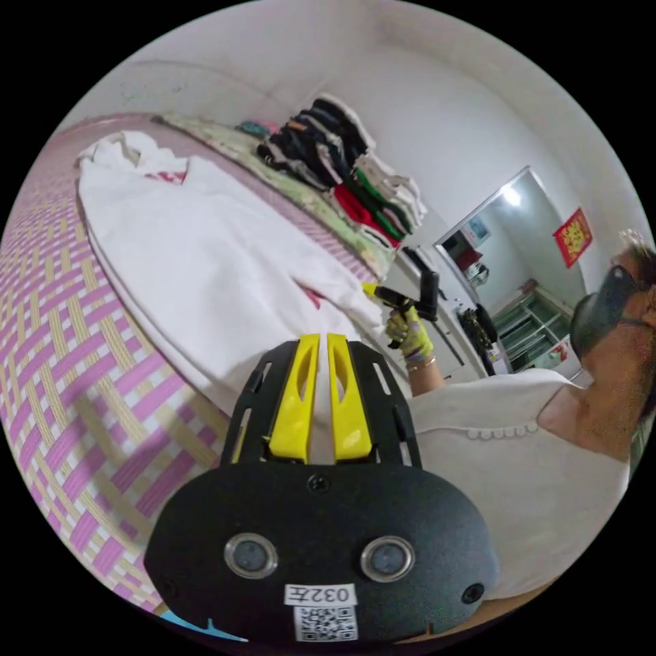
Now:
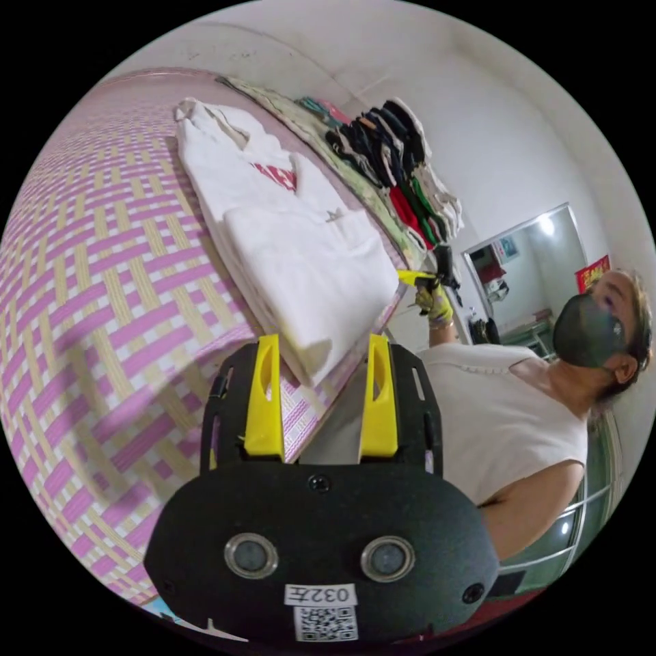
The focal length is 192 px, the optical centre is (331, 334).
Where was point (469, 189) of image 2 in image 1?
[425, 178]
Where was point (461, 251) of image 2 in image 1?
[432, 242]
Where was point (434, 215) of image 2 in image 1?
[389, 204]
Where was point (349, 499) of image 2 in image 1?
on the gripper
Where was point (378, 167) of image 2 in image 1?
[319, 171]
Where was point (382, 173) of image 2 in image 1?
[325, 176]
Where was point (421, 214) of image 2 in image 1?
[373, 207]
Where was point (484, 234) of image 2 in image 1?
[451, 220]
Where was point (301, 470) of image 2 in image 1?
on the gripper
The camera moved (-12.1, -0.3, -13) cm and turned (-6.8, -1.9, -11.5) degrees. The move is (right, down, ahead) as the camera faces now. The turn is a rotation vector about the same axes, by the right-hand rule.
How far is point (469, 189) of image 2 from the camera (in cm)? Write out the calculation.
Match in image 1: (425, 178)
Lens distortion: too large to triangulate
Estimated depth: about 125.0 cm
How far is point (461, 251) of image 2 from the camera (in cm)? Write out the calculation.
Match in image 1: (432, 242)
Lens distortion: too large to triangulate
Estimated depth: about 163.6 cm
